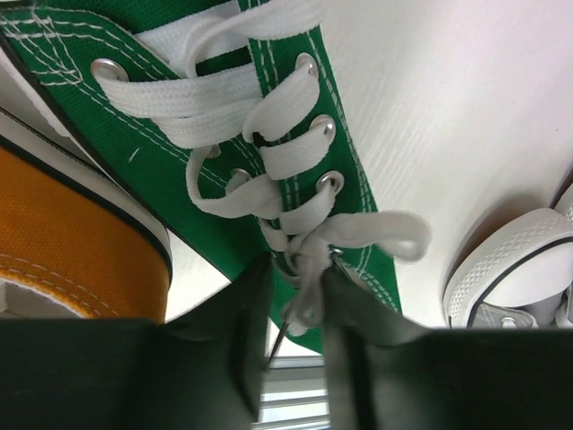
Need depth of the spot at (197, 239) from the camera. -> 136 mm.
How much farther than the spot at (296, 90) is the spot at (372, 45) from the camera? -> 59 mm.
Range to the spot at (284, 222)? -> 111 mm.
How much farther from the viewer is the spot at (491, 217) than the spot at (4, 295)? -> 136 mm.
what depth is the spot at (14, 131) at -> 108 mm.
